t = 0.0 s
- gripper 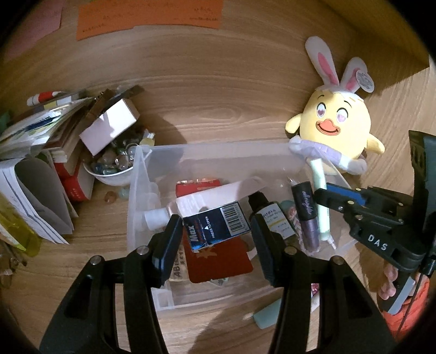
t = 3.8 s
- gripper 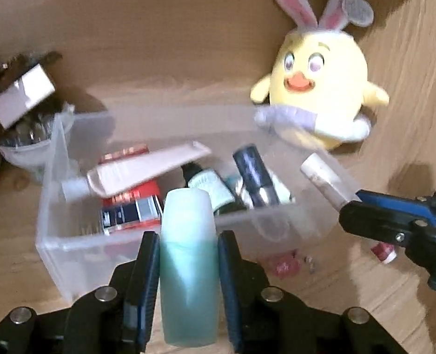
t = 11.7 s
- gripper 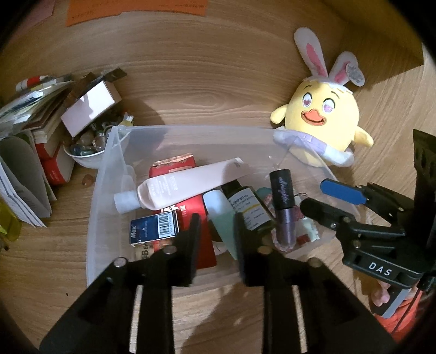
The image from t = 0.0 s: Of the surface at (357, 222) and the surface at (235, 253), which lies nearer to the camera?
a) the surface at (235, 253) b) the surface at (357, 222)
b
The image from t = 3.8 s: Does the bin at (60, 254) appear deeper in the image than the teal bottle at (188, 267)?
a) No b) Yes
b
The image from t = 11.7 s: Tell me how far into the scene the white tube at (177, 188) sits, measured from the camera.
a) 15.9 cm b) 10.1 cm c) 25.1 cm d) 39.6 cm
a
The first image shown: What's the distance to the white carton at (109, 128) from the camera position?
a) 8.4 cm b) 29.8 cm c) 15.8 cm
c
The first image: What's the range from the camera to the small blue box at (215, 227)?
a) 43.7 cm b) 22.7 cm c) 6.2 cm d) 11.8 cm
d
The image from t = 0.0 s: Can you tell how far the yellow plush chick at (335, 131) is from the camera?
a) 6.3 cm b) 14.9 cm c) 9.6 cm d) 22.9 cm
d
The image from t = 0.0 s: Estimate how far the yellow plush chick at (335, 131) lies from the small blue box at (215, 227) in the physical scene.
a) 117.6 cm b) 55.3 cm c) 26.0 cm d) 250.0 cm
c
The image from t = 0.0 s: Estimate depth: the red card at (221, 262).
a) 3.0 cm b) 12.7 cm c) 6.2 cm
b
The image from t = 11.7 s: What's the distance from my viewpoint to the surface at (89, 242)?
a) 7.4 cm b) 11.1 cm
a
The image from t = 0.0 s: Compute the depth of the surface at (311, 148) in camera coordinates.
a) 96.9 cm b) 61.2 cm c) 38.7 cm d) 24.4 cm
d
